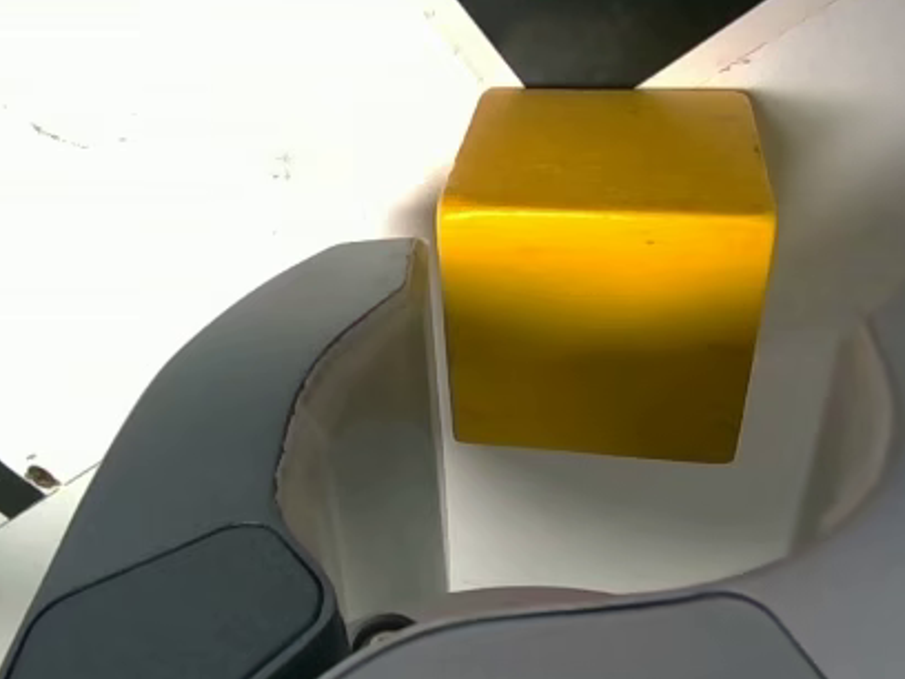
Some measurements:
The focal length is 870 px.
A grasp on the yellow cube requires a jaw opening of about 39mm.
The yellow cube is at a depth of 101mm.
